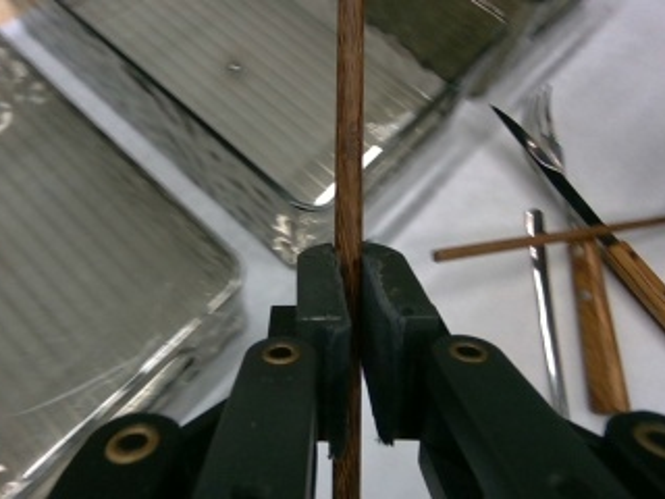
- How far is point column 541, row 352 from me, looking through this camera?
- around 0.247m
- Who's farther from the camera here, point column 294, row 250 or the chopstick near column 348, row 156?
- point column 294, row 250
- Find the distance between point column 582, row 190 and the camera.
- around 0.291m
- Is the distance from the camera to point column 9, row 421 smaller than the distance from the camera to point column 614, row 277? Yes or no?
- yes
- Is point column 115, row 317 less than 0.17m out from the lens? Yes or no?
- no
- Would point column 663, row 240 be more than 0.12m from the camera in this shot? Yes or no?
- yes
